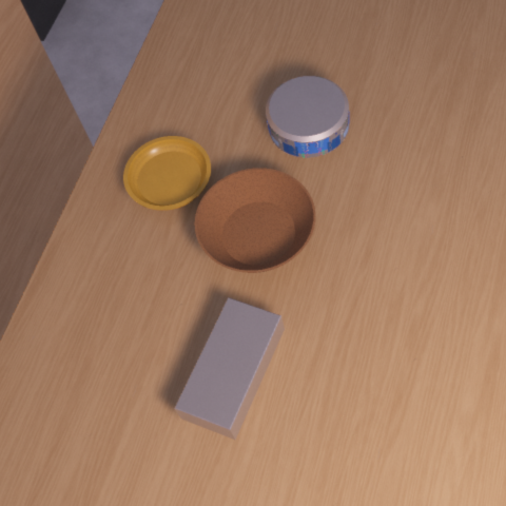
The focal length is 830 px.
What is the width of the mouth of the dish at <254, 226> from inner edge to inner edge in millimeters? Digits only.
111
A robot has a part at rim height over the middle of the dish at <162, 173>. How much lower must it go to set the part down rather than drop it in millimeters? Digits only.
11
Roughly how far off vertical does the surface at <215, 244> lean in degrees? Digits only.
39
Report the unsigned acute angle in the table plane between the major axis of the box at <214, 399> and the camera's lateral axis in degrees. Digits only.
66
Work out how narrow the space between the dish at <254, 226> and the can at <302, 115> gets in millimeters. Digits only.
37
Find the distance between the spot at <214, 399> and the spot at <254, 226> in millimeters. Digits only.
189
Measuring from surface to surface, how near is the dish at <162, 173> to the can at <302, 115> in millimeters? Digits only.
68
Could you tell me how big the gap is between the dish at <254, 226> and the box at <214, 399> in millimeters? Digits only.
28
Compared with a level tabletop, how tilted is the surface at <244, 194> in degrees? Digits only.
50
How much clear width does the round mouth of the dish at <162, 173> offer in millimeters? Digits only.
81
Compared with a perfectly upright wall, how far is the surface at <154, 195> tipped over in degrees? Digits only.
89
